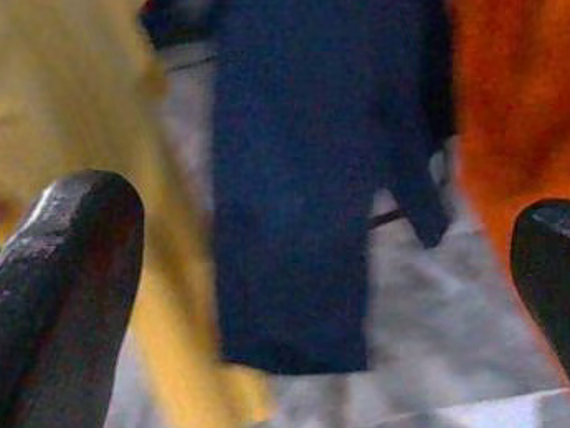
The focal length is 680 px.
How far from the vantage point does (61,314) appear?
68 millimetres

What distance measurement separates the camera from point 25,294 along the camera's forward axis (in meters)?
0.067

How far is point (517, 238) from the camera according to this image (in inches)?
3.95

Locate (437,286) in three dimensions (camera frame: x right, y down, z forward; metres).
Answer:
(0.224, 0.106, 0.986)

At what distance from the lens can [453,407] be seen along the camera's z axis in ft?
2.839

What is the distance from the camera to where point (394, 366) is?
0.913 meters

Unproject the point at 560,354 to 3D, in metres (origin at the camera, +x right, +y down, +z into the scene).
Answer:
(0.038, 0.019, 0.093)

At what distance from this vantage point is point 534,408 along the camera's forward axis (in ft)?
2.788

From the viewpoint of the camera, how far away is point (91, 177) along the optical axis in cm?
9.5

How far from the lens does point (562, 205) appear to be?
9.2cm

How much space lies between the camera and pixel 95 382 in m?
0.081

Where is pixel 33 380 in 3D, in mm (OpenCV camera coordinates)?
(-23, 15, 63)
